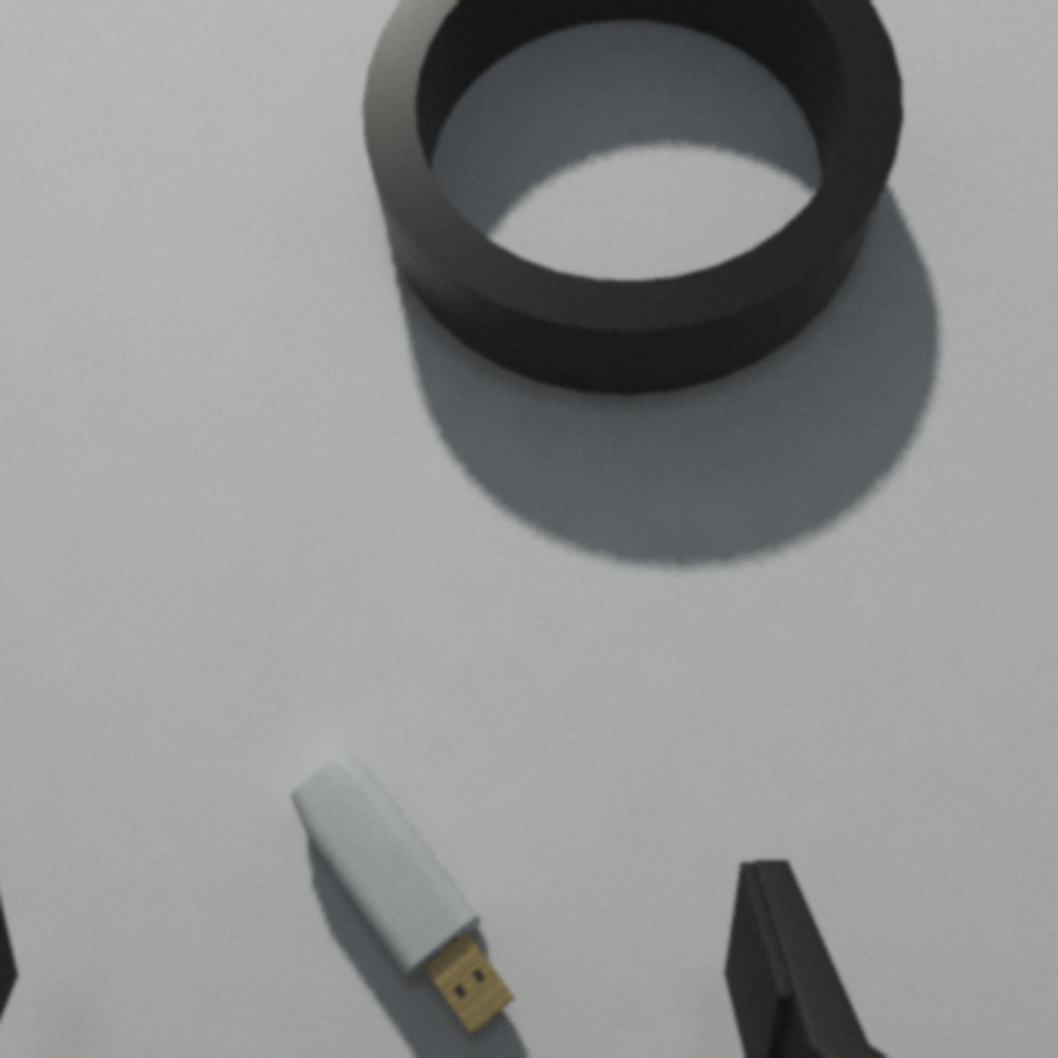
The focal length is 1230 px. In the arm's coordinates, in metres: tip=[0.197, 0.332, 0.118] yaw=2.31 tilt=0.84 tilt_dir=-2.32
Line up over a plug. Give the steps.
Plug: pixel (400, 884)
Going straight down, the gripper lands at: (410, 928)
Gap right in the picture ≈ -0.002 m
Gap up in the picture ≈ 0.006 m
Picture right, in the arm's axes = (cos(yaw), sin(yaw)) = (cos(2.31), sin(2.31)) = (-0.674, 0.739)
Picture up, in the arm's axes = (-sin(yaw), cos(yaw)) = (-0.739, -0.674)
Move = gap right × picture right + gap up × picture up = -0.002 × (-0.674, 0.739) + 0.006 × (-0.739, -0.674) = (-0.003, -0.006) m
Target = tip + move = (0.197, 0.332) + (-0.003, -0.006) = (0.194, 0.326) m
Length of the move = √((-0.003)² + (-0.006)²) = 0.007 m
Already lined up (within 0.02 m)? 0.007 < 0.02, so yes
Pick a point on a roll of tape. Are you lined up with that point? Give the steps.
Roll of tape: pixel (653, 316)
Going straight down, the gripper lands at: (410, 928)
Gap right in the picture ≈ 0.040 m
Gap up in the picture ≈ 0.095 m
Picture right, in the arm's axes = (cos(yaw), sin(yaw)) = (cos(2.31), sin(2.31)) = (-0.674, 0.739)
Picture up, in the arm's axes = (-sin(yaw), cos(yaw)) = (-0.739, -0.674)
Move = gap right × picture right + gap up × picture up = 0.040 × (-0.674, 0.739) + 0.095 × (-0.739, -0.674) = (-0.097, -0.034) m
Target = tip + move = (0.197, 0.332) + (-0.097, -0.034) = (0.100, 0.298) m
Length of the move = √((-0.097)² + (-0.034)²) = 0.103 m
Lined up (within 0.02 m)? 0.103 ≥ 0.02, so no
